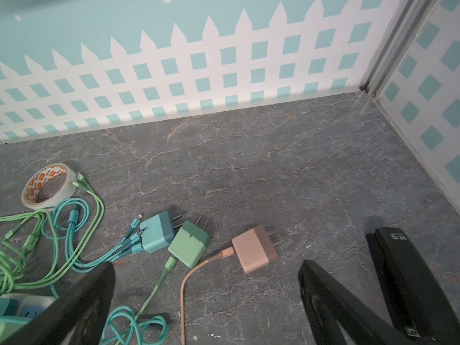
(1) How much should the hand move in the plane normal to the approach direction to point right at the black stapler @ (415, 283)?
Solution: Right: 20.3 cm, down: 9.3 cm
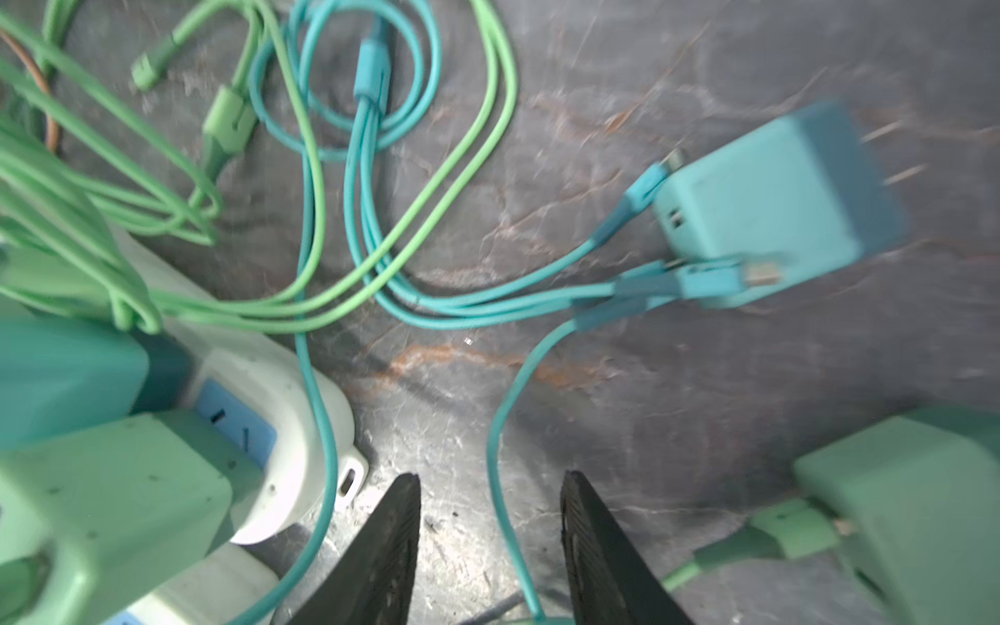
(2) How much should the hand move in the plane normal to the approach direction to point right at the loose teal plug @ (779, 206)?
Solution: Right: 7.9 cm, up: 6.7 cm
